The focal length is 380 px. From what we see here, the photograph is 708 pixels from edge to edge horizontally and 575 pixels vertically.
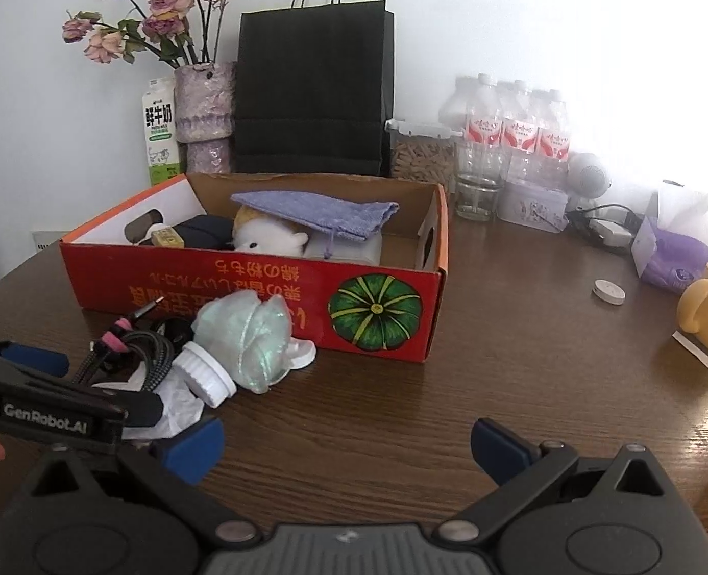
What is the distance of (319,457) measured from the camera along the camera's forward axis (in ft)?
0.613

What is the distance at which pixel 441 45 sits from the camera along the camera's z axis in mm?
552

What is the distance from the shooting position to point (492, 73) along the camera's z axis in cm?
55.5

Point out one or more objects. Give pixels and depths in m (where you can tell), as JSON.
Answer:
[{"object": "milk carton", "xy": [159, 130], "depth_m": 0.635}, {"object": "coiled braided cable", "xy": [143, 349]}, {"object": "white cap", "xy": [206, 375], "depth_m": 0.192}, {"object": "red cardboard box", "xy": [256, 288]}]

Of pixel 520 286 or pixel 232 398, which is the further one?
pixel 520 286

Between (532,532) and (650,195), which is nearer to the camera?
(532,532)

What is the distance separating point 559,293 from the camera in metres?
0.356

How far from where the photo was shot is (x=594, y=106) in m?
0.524

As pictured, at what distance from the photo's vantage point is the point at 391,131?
54.9cm

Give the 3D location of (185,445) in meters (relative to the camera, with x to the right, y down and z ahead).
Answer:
(-0.047, 0.043, 0.092)

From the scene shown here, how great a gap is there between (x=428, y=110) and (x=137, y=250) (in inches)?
21.84

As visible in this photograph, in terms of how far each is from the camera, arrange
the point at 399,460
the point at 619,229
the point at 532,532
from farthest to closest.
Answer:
the point at 619,229 → the point at 399,460 → the point at 532,532

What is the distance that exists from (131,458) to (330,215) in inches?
12.18

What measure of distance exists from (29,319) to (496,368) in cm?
44.4

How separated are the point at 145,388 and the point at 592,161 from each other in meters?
0.687

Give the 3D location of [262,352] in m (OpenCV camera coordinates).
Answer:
(-0.051, 0.036, 0.205)

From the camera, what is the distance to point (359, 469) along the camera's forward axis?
181mm

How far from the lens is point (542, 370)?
0.252 m
